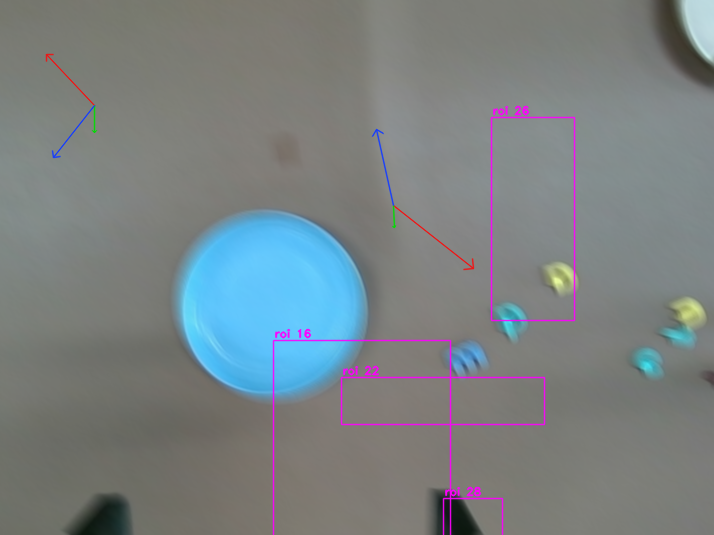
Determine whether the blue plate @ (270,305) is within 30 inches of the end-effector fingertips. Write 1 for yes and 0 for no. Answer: 1
